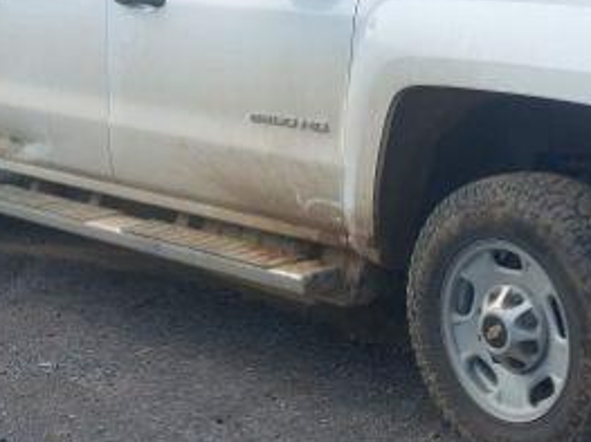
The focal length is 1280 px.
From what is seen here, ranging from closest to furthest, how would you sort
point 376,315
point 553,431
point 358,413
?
point 553,431 < point 358,413 < point 376,315

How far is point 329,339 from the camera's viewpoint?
5.15 metres

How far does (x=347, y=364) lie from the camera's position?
486 centimetres

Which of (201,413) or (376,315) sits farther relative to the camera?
(376,315)

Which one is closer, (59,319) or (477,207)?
(477,207)

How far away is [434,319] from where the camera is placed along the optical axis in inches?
155

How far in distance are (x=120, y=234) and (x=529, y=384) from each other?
183 cm

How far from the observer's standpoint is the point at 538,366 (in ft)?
12.2

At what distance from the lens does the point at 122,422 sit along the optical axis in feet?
14.4

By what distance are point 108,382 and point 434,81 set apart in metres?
1.81

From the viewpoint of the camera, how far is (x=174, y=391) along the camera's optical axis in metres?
4.66

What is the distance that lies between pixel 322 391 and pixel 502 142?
44.5 inches

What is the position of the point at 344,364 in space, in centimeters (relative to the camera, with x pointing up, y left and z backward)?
(-54, -19, -486)

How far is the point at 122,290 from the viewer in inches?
234

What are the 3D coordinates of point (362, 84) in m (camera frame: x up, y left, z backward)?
(0.43, -0.21, -3.98)

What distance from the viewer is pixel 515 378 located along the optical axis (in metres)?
3.79

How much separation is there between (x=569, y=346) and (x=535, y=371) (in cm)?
21

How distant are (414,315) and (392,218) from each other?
353 mm

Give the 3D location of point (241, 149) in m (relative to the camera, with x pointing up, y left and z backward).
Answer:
(0.25, 0.19, -4.46)

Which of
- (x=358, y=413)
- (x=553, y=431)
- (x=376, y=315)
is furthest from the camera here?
(x=376, y=315)

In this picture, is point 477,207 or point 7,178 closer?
point 477,207

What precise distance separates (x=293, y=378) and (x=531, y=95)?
5.45 ft

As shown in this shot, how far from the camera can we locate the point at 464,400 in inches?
154
